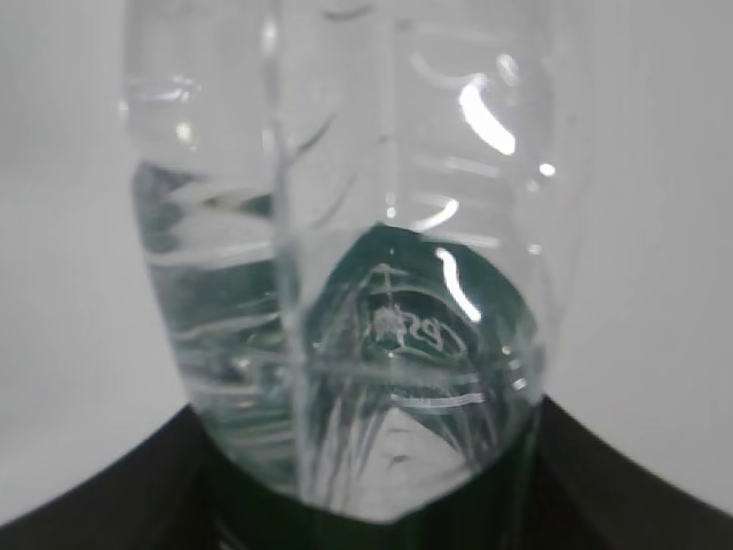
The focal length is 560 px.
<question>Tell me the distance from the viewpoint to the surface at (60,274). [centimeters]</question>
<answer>Close to 22.5 cm.</answer>
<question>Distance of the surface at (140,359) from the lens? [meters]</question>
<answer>I'd estimate 0.278 m.</answer>
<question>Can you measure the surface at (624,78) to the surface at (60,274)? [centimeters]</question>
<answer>About 27.0 cm apart.</answer>
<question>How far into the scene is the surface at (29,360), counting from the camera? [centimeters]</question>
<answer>Depth: 20.9 cm.</answer>
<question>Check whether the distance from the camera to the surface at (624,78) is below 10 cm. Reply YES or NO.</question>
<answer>NO</answer>
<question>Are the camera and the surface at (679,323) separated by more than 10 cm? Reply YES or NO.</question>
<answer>YES</answer>
